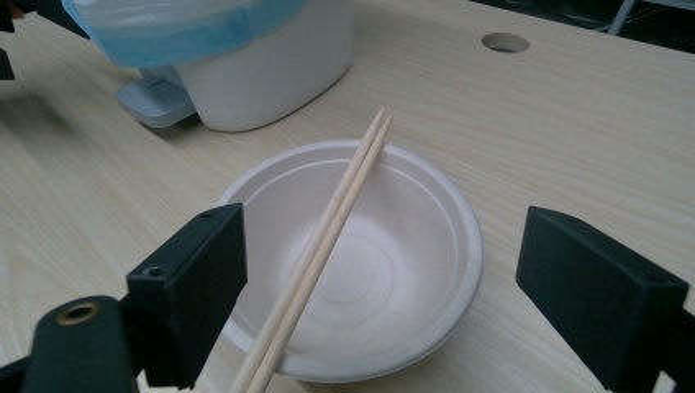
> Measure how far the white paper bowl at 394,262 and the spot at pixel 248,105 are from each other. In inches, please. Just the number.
6.5
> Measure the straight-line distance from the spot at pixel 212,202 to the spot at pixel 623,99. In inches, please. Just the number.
13.7
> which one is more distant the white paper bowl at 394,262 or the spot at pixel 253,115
spot at pixel 253,115
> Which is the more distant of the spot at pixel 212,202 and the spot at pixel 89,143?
spot at pixel 89,143
